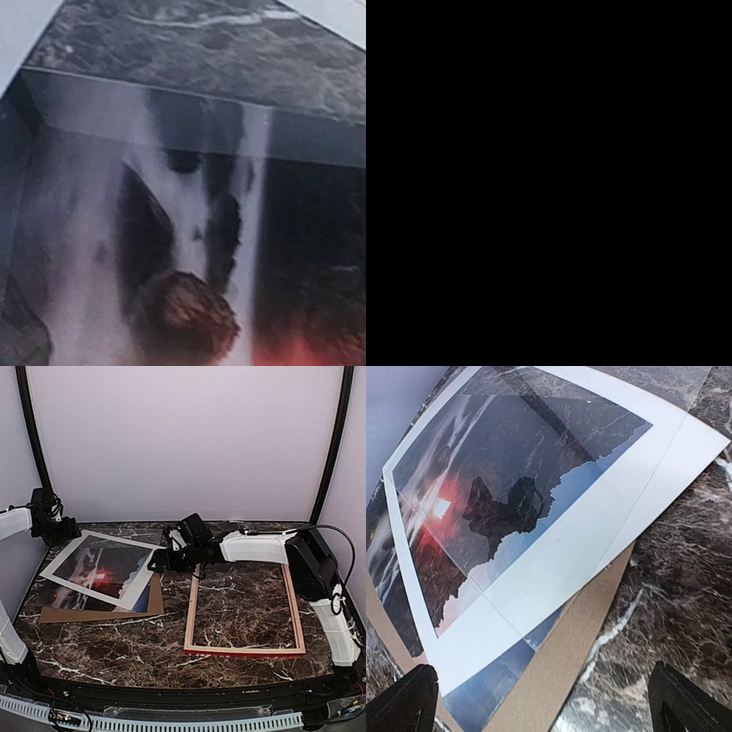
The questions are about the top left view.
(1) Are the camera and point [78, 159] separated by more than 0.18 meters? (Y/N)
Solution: Y
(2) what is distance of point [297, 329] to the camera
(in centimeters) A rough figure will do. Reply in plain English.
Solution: The estimated depth of point [297, 329] from the camera is 24 centimeters.
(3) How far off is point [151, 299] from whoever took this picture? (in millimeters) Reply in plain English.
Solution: The distance between the lens and point [151, 299] is 230 millimeters.
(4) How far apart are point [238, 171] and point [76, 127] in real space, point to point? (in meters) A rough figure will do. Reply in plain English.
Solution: The Euclidean distance from point [238, 171] to point [76, 127] measures 0.08 meters.
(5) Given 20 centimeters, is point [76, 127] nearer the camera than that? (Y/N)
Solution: N
